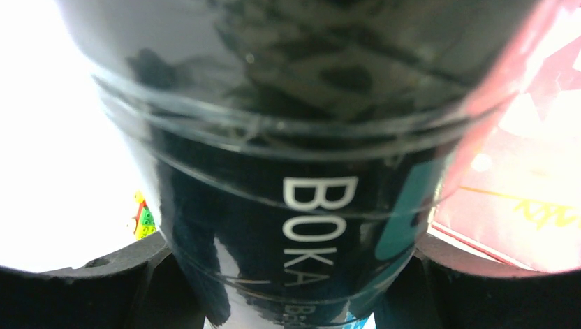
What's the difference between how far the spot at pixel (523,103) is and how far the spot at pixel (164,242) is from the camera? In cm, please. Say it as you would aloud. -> Sixteen centimetres
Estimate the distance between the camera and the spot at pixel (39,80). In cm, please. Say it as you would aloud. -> Forty-seven centimetres
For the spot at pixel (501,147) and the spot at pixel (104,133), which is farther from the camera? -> The spot at pixel (104,133)
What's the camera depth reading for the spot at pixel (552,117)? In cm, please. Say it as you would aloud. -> Twenty-four centimetres
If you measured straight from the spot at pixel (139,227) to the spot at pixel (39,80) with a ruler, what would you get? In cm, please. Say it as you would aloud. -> Thirty centimetres
